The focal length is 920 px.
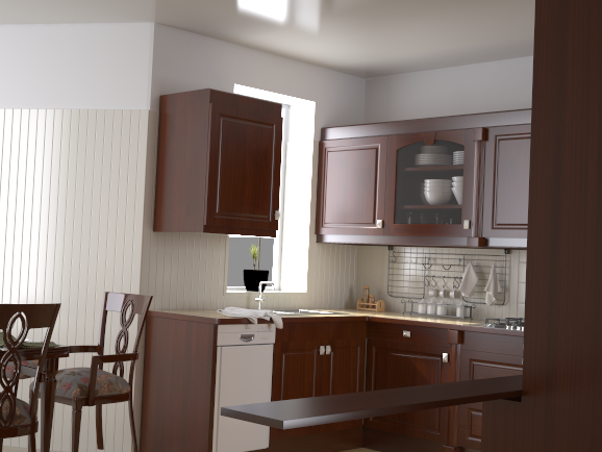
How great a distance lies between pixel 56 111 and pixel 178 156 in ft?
2.65

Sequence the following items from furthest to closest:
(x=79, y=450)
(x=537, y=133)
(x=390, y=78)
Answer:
(x=390, y=78) > (x=79, y=450) > (x=537, y=133)

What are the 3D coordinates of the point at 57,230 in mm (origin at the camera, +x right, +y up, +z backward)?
(-1396, -27, -5251)

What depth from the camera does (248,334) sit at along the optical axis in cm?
494

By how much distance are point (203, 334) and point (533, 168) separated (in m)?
2.61

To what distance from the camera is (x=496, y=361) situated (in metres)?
5.04

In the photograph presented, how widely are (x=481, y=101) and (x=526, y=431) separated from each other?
3.63 metres

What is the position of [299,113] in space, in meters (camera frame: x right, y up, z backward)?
(-0.01, 0.77, -6.28)

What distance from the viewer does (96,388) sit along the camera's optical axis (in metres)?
3.95

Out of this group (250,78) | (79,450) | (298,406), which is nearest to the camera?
(298,406)

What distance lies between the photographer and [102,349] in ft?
14.1

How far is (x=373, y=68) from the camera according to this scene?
20.3 feet

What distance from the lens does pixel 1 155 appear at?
5342 millimetres

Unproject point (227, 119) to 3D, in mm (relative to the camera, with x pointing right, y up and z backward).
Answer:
(-401, 583, -5012)

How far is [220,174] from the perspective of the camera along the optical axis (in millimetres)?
4969

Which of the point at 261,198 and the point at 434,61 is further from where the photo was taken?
the point at 434,61

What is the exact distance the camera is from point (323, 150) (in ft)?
20.3

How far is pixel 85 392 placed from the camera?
3.90m

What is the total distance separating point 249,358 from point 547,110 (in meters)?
2.75

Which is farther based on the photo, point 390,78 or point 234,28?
point 390,78

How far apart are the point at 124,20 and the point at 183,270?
4.82 ft

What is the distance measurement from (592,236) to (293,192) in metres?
3.89

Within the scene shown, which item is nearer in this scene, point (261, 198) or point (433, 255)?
point (261, 198)
